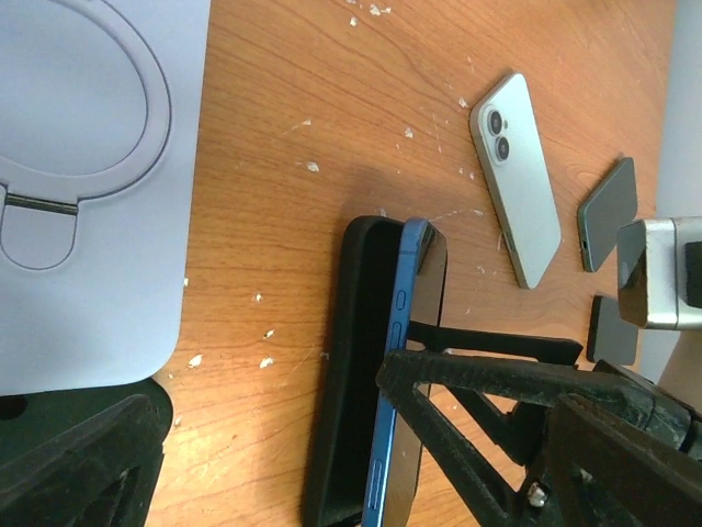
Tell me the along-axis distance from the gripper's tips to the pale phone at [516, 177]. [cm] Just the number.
21.9
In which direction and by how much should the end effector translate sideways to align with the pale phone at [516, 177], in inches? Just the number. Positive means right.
4.4
